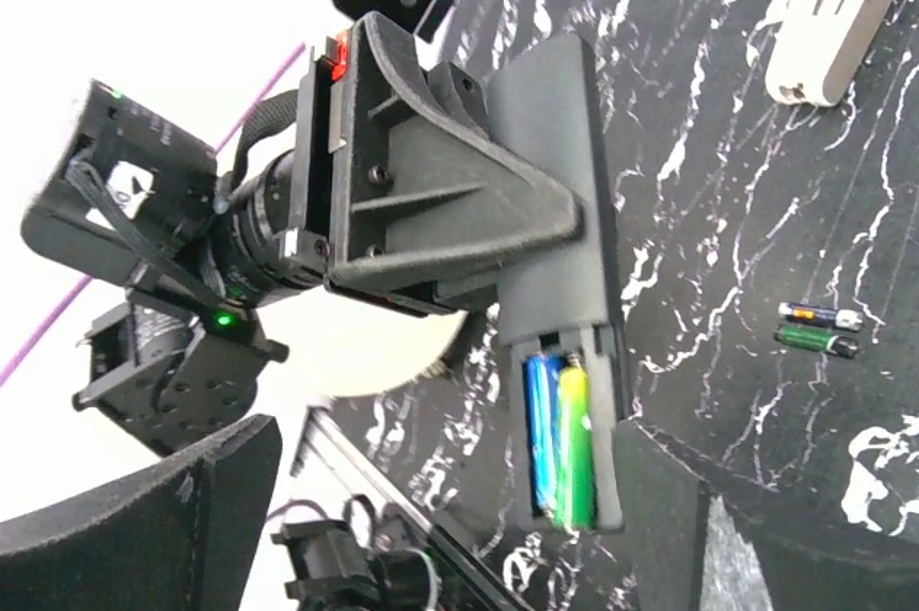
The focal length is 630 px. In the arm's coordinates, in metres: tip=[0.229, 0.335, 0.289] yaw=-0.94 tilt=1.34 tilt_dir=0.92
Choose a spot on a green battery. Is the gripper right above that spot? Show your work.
Green battery: at (576, 464)
Going straight down, the gripper lands at: (555, 448)
Offset right in the picture: about 0.006 m
Offset up in the picture: about -0.006 m
Picture right, in the arm's axes = (cos(yaw), sin(yaw)) = (cos(-0.94), sin(-0.94)) = (0.590, -0.808)
Picture up, in the arm's axes = (-sin(yaw), cos(yaw)) = (0.808, 0.590)
Move = offset right * picture right + offset up * picture up = 0.006 * (0.590, -0.808) + (-0.006) * (0.808, 0.590) = (-0.001, -0.008) m
Target = tip + move = (0.229, 0.335) + (-0.001, -0.008) = (0.228, 0.327) m
Length of the move = sqrt((-0.001)^2 + (-0.008)^2) = 0.008 m
Lined up (within 0.02 m)? 0.008 < 0.02, so yes
